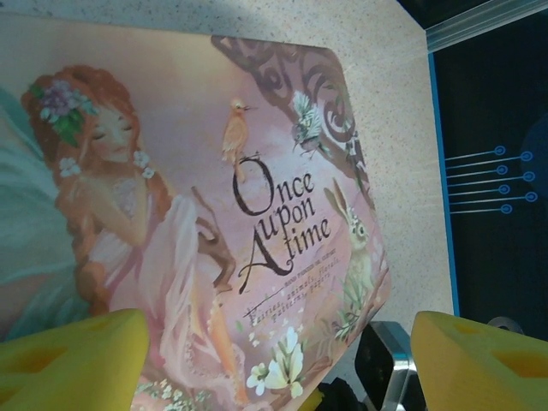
Operator: distance camera the surface at <230, 327>
Robot: Approx. 13.6 cm
Operator: Of the surface at <98, 108> and the surface at <313, 28>, which sits deeper in the scene?
Robot: The surface at <313, 28>
Operator: Give me the range from the camera to the surface at <115, 178>.
Robot: Approx. 10.5 cm
Operator: How far is the surface at <162, 169> from the surface at <98, 108>?
Robot: Approx. 2.7 cm
Operator: Does the surface at <239, 181> lie beyond 20 cm of the camera?
Robot: No
